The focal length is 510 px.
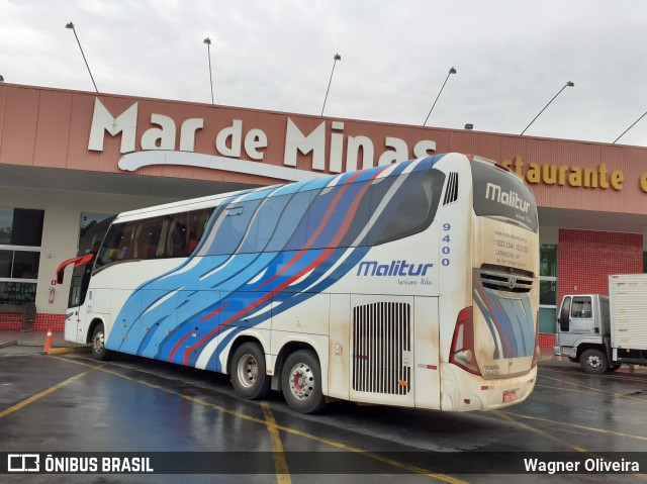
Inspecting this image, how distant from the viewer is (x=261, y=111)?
1722 centimetres

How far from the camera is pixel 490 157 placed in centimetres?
1834

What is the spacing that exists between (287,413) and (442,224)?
154 inches

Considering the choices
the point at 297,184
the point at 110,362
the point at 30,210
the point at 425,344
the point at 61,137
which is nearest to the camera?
the point at 425,344

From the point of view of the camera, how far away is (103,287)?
13570mm

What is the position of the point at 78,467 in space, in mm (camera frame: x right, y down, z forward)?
(-2526, 2323, 5305)

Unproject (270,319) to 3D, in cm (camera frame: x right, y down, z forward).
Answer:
(-91, 134, 885)

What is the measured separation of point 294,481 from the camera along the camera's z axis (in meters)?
5.14

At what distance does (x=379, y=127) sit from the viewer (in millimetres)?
17703

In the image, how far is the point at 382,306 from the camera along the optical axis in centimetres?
721

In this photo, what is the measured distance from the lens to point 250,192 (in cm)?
1009

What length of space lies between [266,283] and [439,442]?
3.85 metres

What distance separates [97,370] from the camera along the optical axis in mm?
11930

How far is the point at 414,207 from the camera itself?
714cm

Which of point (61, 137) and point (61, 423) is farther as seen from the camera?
point (61, 137)

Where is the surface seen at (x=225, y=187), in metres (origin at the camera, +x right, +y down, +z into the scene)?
(-3.40, -1.90, 17.95)

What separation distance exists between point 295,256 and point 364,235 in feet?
4.85

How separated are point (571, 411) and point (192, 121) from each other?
13417 mm

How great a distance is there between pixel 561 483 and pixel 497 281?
2.57 meters

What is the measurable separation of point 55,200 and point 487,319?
61.0 ft

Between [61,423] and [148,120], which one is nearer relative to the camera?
[61,423]

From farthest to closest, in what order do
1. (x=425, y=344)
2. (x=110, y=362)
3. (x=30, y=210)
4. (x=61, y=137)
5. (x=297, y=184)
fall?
(x=30, y=210)
(x=61, y=137)
(x=110, y=362)
(x=297, y=184)
(x=425, y=344)
